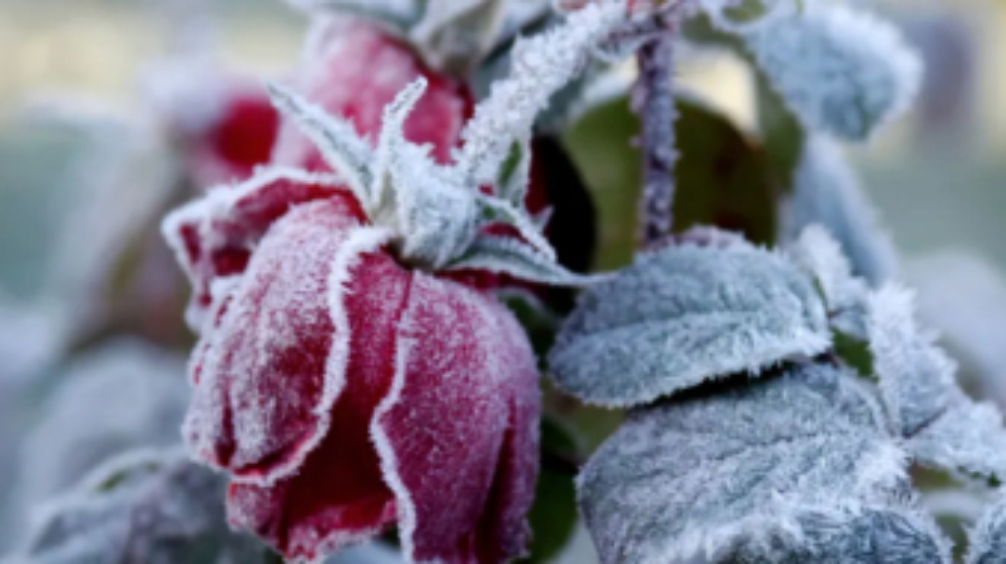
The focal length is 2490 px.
Measured across, the frost-covered rose at (x=363, y=348) comes to 47 mm.
The Euclidean distance from the red petal at (x=461, y=428) to the frost-covered rose at (x=363, y=348) measures 15 mm.
Seen from the camera, the frost-covered rose at (x=363, y=348) lies at a depth of 298 mm.
